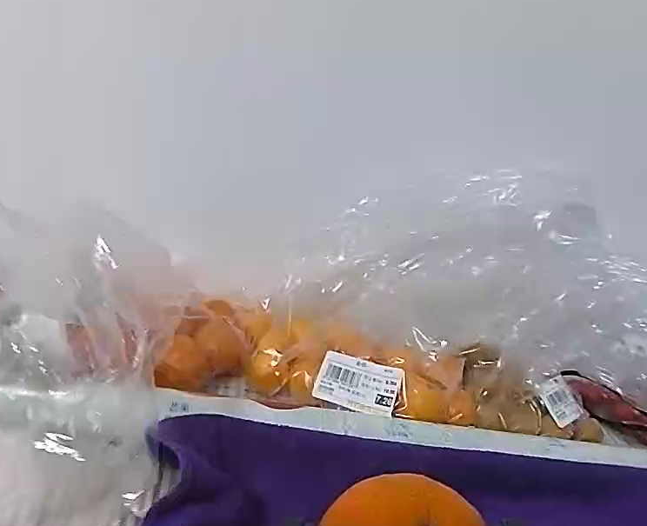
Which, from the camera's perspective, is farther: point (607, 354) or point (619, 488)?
point (607, 354)

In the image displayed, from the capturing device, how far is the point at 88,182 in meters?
0.393

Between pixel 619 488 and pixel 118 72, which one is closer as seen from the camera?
pixel 619 488

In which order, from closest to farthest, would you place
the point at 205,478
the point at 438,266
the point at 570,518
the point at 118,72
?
1. the point at 205,478
2. the point at 570,518
3. the point at 118,72
4. the point at 438,266

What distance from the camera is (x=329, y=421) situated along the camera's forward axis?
298 millimetres

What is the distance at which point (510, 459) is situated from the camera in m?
0.291

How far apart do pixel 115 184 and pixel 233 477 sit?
0.822ft

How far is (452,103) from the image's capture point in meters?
0.401

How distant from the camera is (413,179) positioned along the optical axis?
1.361 feet

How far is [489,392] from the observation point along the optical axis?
0.370 m

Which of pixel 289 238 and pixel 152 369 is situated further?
pixel 289 238

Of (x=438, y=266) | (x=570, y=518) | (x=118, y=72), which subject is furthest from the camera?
(x=438, y=266)

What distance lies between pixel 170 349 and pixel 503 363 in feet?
0.801

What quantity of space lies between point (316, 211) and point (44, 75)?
9.79 inches

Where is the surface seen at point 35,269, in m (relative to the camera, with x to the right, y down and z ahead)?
(-0.132, -0.004, 0.220)

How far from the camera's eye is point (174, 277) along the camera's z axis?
335mm

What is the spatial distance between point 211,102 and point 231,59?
0.115 feet

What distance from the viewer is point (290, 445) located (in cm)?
27.6

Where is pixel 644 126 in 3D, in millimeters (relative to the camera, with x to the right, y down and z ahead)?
(279, -141, 413)

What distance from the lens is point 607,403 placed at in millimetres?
412

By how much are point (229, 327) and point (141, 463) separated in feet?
0.545

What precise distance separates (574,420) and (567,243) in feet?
0.519

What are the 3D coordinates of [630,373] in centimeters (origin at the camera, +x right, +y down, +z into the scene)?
(24.4, 7.9, 36.9)
